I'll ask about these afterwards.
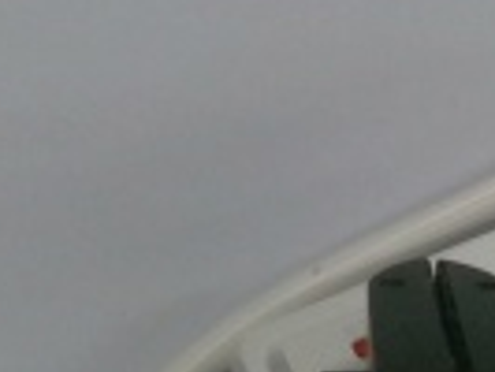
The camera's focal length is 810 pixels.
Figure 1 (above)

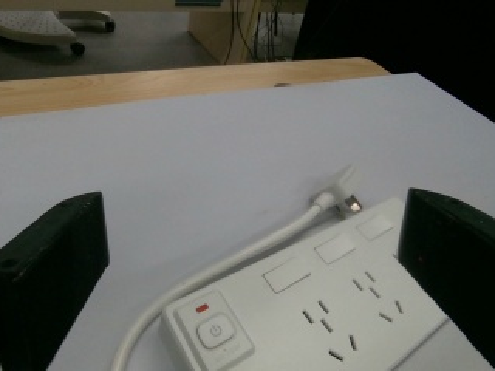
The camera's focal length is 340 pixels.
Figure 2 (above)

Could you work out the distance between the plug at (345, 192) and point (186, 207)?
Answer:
Looks like 5 in.
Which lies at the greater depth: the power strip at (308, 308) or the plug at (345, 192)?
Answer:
The plug is further.
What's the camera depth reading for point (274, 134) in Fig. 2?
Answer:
I'd say 14 in.
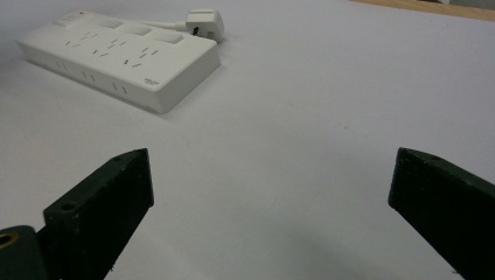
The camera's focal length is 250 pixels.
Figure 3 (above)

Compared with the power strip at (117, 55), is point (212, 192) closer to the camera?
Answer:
Yes.
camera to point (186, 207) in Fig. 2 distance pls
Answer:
Approximately 10 in.
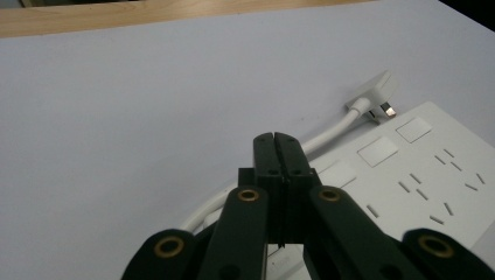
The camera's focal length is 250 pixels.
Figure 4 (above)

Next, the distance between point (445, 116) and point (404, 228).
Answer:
I get 5 in.
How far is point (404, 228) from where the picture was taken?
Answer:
The camera is 5 in from point (404, 228).
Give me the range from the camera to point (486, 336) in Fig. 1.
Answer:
Roughly 3 in.
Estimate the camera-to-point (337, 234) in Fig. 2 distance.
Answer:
It's 10 in away.
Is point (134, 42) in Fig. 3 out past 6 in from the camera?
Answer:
Yes.
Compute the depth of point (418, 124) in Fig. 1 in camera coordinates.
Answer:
The depth is 7 in.
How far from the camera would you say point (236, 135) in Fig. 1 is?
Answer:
Close to 7 in.
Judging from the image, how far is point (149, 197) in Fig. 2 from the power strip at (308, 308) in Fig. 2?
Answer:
About 6 in, straight-line.
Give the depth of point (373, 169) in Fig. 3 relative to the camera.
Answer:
That's 6 in.
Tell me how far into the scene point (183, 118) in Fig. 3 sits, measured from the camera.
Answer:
Point (183, 118) in Fig. 3 sits about 8 in away.
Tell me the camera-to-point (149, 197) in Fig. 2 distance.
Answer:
10 in from the camera.
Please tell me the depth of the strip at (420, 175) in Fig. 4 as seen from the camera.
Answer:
Its depth is about 6 in.
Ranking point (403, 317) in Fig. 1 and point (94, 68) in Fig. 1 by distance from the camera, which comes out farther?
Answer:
It would be point (94, 68) in Fig. 1.
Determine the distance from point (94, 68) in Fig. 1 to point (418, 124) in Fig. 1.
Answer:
The distance is about 3 in.
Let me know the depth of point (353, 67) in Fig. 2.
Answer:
23 in, roughly.
